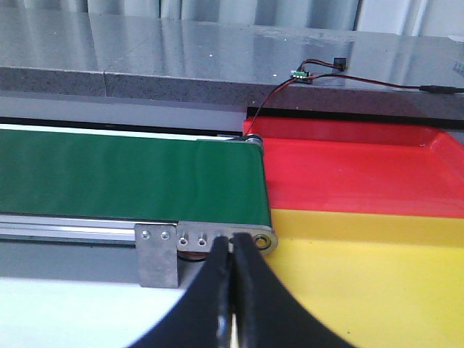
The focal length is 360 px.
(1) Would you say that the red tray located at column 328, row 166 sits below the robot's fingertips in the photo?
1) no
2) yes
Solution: 1) no
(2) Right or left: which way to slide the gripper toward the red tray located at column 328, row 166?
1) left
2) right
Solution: 2) right
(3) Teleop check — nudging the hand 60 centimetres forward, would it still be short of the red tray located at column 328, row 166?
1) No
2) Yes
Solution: 1) No
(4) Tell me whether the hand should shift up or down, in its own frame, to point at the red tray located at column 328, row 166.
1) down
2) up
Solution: 1) down
